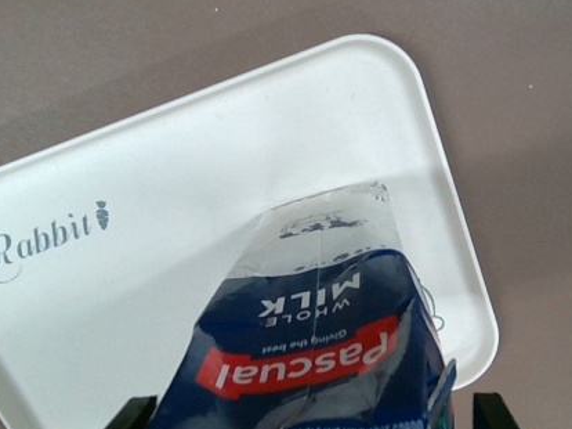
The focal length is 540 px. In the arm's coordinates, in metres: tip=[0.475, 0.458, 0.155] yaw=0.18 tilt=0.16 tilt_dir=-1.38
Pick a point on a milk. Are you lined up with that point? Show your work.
Milk: pixel (319, 388)
Spot straight below the gripper: (329, 239)
Error right in the image ≈ 0.003 m
Error up in the image ≈ 0.025 m, after correcting for the viewing angle (in raw pixels, the point is below the landing spot)
Image right, in the arm's axes = (cos(yaw), sin(yaw)) = (cos(0.18), sin(0.18)) = (0.984, 0.179)
Image up, in the arm's axes = (-sin(yaw), cos(yaw)) = (-0.179, 0.984)
Move = error right × image right + error up × image up = 0.003 × (0.984, 0.179) + 0.025 × (-0.179, 0.984) = (-0.002, 0.025) m
Target = tip + move = (0.475, 0.458) + (-0.002, 0.025) = (0.473, 0.483) m
Length of the move = √((-0.002)² + 0.025²) = 0.025 m
Lined up (within 0.02 m)? 0.025 ≥ 0.02, so no
